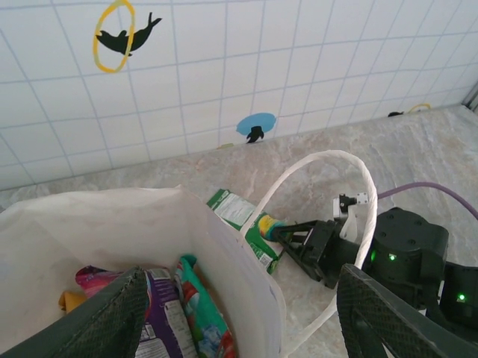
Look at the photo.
- To point the jaws dead-on at the bag at (161, 332), how much should they move horizontally and vertically in the tool frame?
[a] 71 millimetres to the left; 171 millimetres down
[b] 71 millimetres to the right; 171 millimetres up
[c] 71 millimetres to the left; 171 millimetres up
[d] 71 millimetres to the right; 171 millimetres down
- a
- The bag at (161, 332) — how far ahead of the fingertips along the approach axis?
[a] 101 millimetres
[b] 69 millimetres
- a
